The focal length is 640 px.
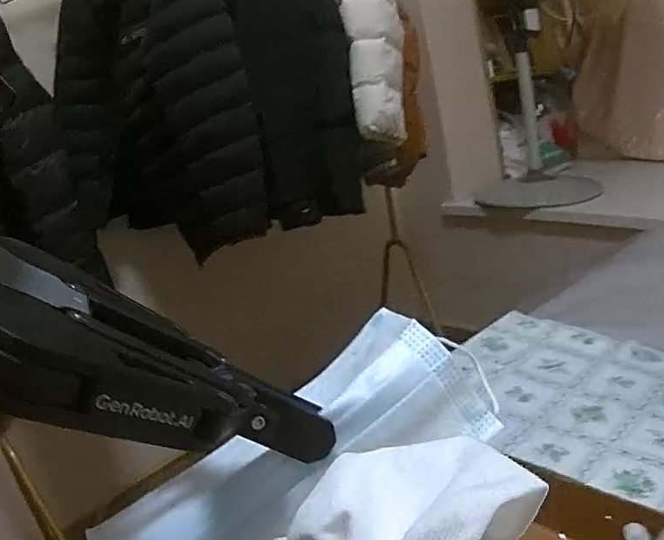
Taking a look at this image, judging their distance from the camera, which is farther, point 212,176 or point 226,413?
point 212,176

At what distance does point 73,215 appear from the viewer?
101.5 cm

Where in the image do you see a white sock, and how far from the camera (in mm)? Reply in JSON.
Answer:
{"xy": [413, 520], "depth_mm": 111}

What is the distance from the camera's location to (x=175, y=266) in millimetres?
1579

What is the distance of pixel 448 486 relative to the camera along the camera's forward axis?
0.388ft

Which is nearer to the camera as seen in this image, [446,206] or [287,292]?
[287,292]

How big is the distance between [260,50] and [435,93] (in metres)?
0.898

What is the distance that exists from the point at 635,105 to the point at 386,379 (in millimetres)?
2252

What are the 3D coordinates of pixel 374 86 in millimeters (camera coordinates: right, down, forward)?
(77, -351, 1198)

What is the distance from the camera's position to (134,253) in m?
1.521

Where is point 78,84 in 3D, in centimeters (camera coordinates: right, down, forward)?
(-54.7, -42.7, 130.3)

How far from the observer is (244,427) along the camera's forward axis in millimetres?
198

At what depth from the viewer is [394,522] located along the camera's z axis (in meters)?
0.111

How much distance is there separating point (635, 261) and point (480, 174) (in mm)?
933

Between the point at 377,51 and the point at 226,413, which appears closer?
the point at 226,413

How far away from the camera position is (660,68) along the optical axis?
201.5cm

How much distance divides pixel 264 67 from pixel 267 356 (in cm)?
90.4

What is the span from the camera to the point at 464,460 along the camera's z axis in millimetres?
125
